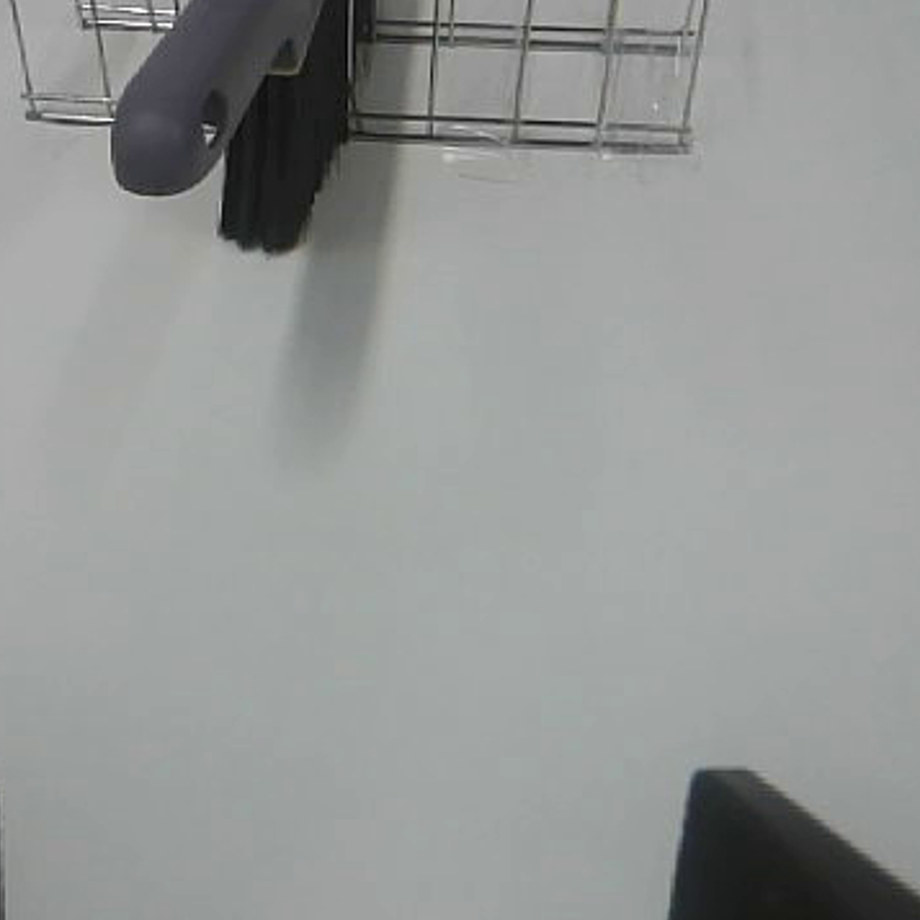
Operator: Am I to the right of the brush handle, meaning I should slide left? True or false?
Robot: True
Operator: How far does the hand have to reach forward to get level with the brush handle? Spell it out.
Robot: Thirty-three centimetres
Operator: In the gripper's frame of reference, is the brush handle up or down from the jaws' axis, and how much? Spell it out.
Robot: Up: seven centimetres
